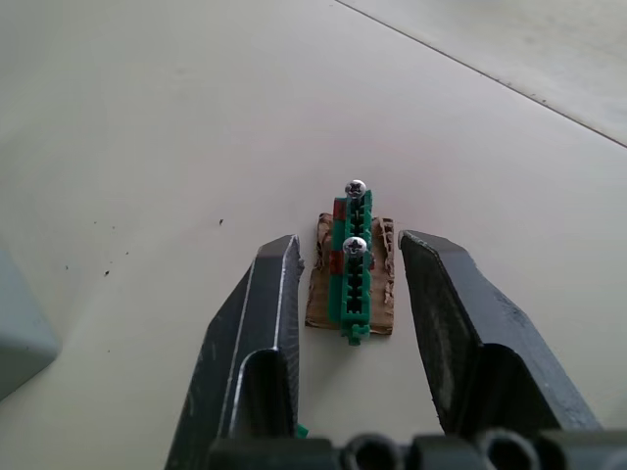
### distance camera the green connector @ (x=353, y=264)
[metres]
0.118

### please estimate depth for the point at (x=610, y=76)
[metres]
0.168

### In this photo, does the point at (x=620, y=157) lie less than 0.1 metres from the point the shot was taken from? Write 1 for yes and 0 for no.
0

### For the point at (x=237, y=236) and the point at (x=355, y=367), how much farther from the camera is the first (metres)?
0.026

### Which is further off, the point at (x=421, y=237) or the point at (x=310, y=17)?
point at (x=310, y=17)

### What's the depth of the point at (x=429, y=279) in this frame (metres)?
0.080

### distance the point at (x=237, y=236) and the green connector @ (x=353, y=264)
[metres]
0.046

